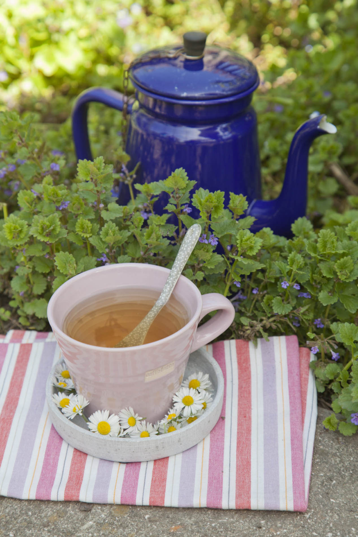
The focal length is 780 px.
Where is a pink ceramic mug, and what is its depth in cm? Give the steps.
Position in the image: (137, 363)
Edges: (66, 363), (234, 310)
Size in pixels = sqrt((234 - 66)^2 + (363 - 310)^2) = 176 px
Real size: about 12.5 cm
Distance = focal length * real size / size in pixels = 780 * 12.5 / 176 = 55.4 cm
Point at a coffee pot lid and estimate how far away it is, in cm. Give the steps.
Position in the image: (193, 71)
Edges: (129, 69), (257, 73)
Size in pixels = sqrt((257 - 129)^2 + (73 - 69)^2) = 128 px
Real size: about 10.9 cm
Distance = focal length * real size / size in pixels = 780 * 10.9 / 128 = 66.4 cm
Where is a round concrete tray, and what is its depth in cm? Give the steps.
Position in the image: (144, 445)
Edges: (69, 443), (221, 402)
Size in pixels = sqrt((221 - 69)^2 + (443 - 402)^2) = 157 px
Real size: about 11.5 cm
Distance = focal length * real size / size in pixels = 780 * 11.5 / 157 = 57.1 cm
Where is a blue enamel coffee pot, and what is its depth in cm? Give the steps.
Position in the image: (203, 128)
Edges: (93, 87), (306, 186)
Size in pixels = sqrt((306 - 93)^2 + (186 - 87)^2) = 235 px
Real size: about 20.5 cm
Distance = focal length * real size / size in pixels = 780 * 20.5 / 235 = 68.0 cm
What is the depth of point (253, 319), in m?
0.663
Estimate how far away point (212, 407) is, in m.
0.576
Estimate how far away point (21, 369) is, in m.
0.636
